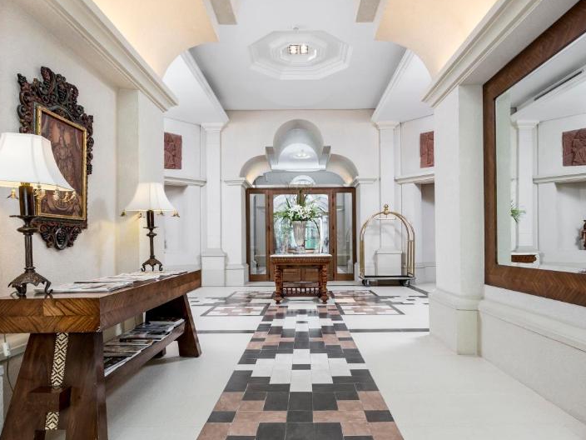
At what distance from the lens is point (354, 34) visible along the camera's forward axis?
6.21m

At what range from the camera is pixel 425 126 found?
9.33 meters

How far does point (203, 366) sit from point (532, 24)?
378cm

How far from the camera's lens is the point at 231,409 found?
261 cm

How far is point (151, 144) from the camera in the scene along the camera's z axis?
4.31 meters

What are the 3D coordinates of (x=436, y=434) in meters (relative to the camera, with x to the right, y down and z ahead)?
(0.82, 1.22, 2.23)

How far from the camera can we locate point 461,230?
12.8 feet

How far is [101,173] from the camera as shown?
12.1 ft

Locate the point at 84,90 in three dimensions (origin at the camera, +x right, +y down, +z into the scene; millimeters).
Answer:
(-1773, -1103, 3377)

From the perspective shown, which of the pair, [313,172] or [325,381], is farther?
[313,172]

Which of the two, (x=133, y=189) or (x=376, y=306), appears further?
(x=376, y=306)

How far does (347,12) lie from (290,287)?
15.2 ft

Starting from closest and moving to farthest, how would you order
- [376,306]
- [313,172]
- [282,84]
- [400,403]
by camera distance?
[400,403] < [376,306] < [282,84] < [313,172]

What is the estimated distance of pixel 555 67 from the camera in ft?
9.29

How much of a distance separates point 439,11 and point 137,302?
3.78m

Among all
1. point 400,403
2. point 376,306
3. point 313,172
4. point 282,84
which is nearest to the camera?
point 400,403

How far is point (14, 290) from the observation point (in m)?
2.52

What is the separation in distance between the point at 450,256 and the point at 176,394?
2977 mm

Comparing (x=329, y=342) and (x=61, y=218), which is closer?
(x=61, y=218)

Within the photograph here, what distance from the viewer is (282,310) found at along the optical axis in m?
6.21

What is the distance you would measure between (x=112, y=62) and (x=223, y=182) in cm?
620

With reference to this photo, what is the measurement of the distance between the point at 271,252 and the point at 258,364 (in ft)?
23.2

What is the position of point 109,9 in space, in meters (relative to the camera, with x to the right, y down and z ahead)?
(-1.64, -1.88, 3.55)
